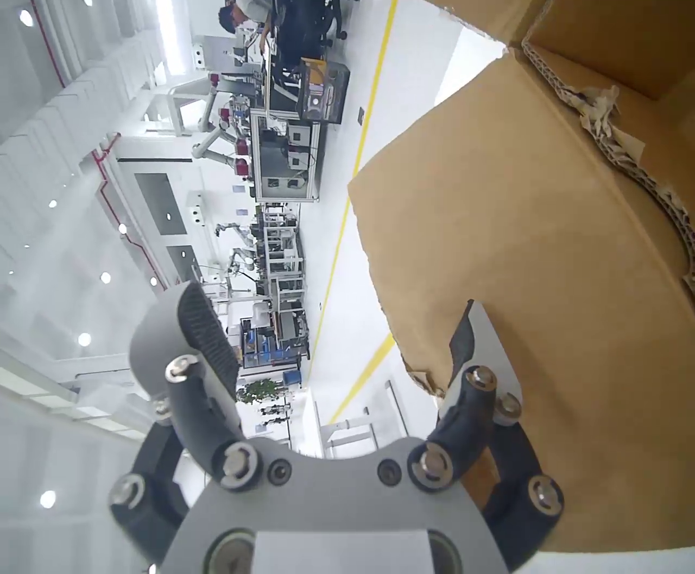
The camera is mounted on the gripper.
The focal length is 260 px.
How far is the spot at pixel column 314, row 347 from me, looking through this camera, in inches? I'd say 194.0 in.
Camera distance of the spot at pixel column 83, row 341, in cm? 432.0 cm.
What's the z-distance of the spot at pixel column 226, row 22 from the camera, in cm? Somewhere near 244.7 cm.
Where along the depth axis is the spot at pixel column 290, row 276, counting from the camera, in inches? The camera is 212.5 in from the spot at pixel column 290, row 276.
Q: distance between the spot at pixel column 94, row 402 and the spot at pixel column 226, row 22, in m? roughly 6.084 m
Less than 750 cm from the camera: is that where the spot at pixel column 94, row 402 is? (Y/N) Y
